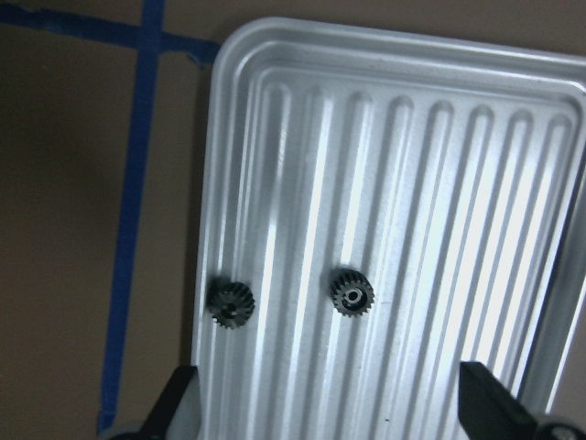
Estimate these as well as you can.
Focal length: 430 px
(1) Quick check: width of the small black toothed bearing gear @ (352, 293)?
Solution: Around 2.1 cm.
